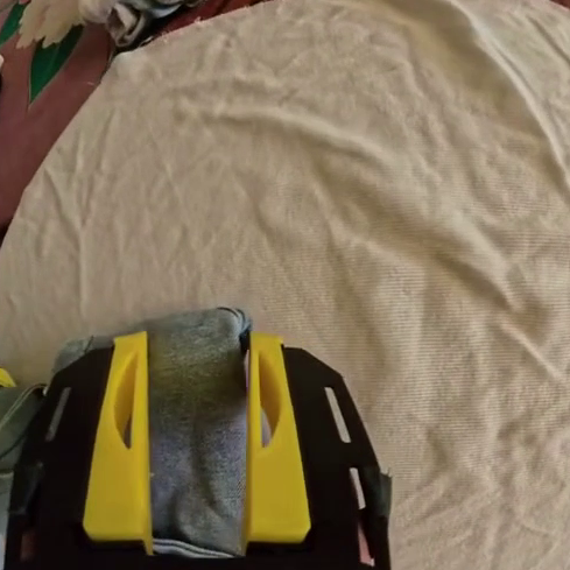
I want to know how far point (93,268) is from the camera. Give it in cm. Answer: approximately 22.2 centimetres
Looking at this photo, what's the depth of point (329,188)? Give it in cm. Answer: approximately 19.1 centimetres
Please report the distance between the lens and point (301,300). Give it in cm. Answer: approximately 19.0 centimetres
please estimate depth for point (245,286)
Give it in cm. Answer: approximately 19.7 centimetres
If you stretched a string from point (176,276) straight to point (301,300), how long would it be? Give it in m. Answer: approximately 0.083 metres
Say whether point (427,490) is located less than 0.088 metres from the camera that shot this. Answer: no
